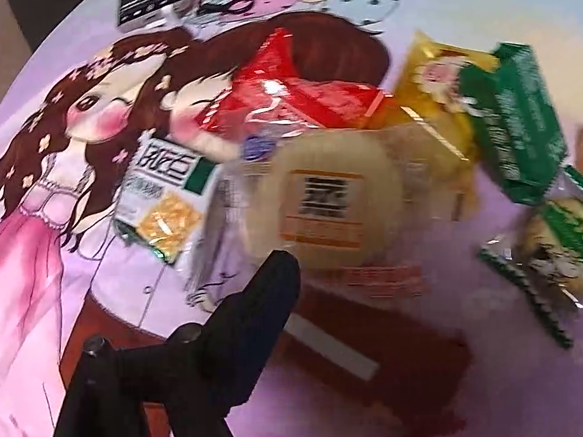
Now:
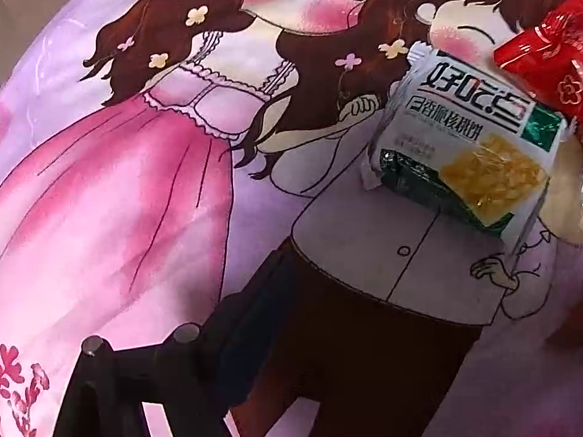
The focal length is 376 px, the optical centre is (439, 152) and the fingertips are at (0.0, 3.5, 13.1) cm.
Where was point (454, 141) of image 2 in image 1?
[147, 203]
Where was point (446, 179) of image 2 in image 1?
[143, 233]
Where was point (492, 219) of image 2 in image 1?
[173, 257]
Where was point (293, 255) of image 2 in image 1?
[91, 301]
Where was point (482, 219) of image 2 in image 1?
[168, 258]
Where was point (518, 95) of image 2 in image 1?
[189, 154]
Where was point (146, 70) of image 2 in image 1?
[21, 189]
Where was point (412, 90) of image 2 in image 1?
[131, 171]
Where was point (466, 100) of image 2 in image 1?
[154, 169]
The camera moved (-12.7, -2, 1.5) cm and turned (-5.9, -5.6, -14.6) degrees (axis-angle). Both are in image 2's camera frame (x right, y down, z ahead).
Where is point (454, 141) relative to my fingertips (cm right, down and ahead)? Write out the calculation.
Same point in image 1: (147, 203)
Lens distortion: too large to triangulate
Depth ~ 13.1 cm
Right of the camera = (x - centre x) * depth / focal length = (454 - 439) * 13.1 / 376 = 0.5 cm
Down from the camera = (y - centre y) * depth / focal length = (141 - 152) * 13.1 / 376 = -0.4 cm
From the fingertips = (right, down, depth) - fingertips = (0.5, -0.4, 13.1) - (0.0, 3.5, 13.1) = (0.5, -3.9, 0.0) cm
Between the fingers? no
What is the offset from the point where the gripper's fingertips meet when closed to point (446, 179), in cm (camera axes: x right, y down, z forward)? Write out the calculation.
Same point in image 1: (143, 233)
Lens distortion: too large to triangulate
Depth ~ 12.6 cm
Right of the camera = (x - centre x) * depth / focal length = (446 - 439) * 12.6 / 376 = 0.2 cm
Down from the camera = (y - centre y) * depth / focal length = (179 - 152) * 12.6 / 376 = 0.9 cm
From the fingertips = (right, down, depth) - fingertips = (0.2, 0.9, 12.6) - (0.0, 3.5, 13.1) = (0.2, -2.6, -0.5) cm
Between the fingers? no
